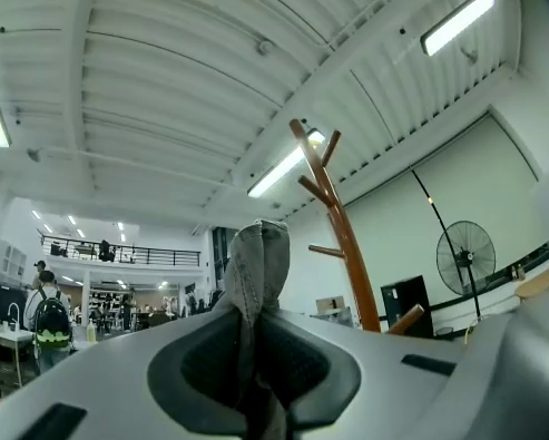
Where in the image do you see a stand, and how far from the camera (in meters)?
(x=339, y=233), 0.34 metres
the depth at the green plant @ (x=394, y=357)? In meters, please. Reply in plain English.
This image doesn't seem to have a green plant in it.
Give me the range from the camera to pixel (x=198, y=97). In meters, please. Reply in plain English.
The camera sees pixel (x=198, y=97) at a depth of 1.41 metres.
